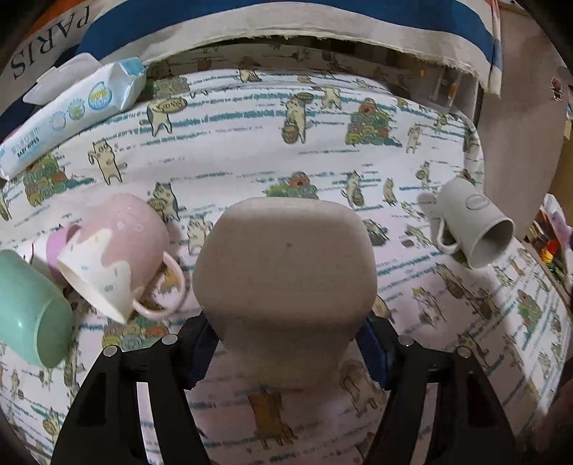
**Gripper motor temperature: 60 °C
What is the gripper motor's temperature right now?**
60 °C

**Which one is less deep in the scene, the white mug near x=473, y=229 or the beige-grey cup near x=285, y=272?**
the beige-grey cup

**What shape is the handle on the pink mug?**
The handle is a curved loop.

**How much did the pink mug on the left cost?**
I can't tell what the pink mug cost from a photo.

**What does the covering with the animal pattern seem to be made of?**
Printed fabric

